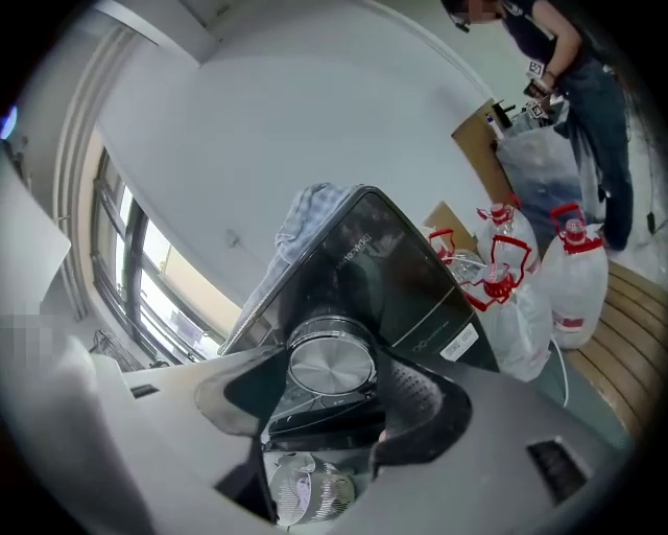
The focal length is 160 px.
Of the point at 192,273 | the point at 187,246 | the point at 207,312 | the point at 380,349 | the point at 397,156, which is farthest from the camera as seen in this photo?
the point at 207,312

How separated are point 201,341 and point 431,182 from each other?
8.792 feet

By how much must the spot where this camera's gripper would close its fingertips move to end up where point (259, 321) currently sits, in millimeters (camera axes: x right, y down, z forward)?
(-47, -14, 1)

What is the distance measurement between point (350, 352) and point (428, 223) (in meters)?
0.875

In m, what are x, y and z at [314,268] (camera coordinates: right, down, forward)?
(-0.011, 0.000, 0.099)

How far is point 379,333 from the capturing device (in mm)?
121

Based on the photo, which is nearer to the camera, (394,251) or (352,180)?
(394,251)

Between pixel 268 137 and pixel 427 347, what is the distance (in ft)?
3.263

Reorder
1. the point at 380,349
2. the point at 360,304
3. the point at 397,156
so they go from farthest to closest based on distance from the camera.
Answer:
the point at 397,156
the point at 360,304
the point at 380,349

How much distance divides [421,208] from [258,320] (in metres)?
0.932

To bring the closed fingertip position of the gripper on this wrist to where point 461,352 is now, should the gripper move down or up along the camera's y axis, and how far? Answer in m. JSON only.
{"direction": "down", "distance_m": 0.033}

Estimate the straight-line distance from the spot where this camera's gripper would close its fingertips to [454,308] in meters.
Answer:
0.109

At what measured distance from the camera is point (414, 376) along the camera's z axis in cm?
5.7

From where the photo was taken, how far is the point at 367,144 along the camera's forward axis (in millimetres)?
660

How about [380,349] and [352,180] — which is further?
[352,180]

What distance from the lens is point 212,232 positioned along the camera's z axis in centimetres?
80.8

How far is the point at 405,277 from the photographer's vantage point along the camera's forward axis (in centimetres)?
10.1

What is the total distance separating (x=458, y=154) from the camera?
25.38 inches

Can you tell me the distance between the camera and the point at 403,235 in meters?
0.094

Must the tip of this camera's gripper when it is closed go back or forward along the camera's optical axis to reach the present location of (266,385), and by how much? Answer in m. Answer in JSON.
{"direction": "back", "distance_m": 0.039}

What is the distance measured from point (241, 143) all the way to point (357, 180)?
2.147 feet

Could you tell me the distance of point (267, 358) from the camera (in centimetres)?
7.1

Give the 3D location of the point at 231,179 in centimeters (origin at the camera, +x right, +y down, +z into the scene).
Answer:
(-55.1, -48.6, 70.9)

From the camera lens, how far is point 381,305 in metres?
0.106

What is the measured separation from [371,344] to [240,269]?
3.243 feet

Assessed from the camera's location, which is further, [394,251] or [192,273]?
[192,273]

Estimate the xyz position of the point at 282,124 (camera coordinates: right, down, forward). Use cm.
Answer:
(-25.2, -72.8, 61.8)
